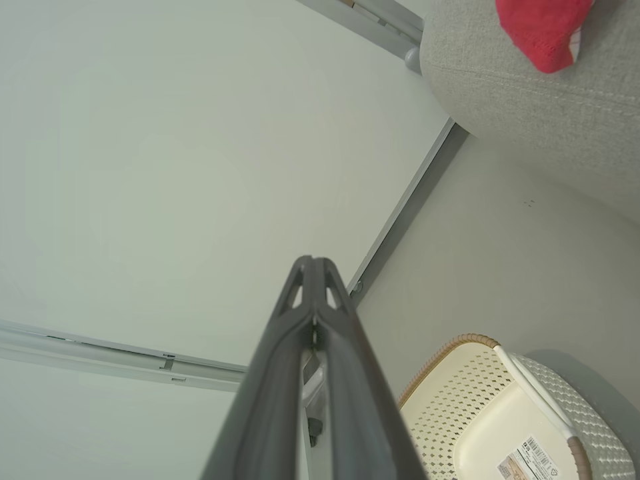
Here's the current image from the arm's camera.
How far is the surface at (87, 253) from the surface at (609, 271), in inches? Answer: 39.3 in
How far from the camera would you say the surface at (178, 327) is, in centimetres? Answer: 91.7 cm
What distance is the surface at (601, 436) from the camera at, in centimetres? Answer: 33.8 cm
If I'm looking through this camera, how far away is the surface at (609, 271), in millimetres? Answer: 439 mm
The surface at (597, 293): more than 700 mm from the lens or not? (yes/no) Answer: no
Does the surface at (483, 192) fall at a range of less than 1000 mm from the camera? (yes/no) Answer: yes
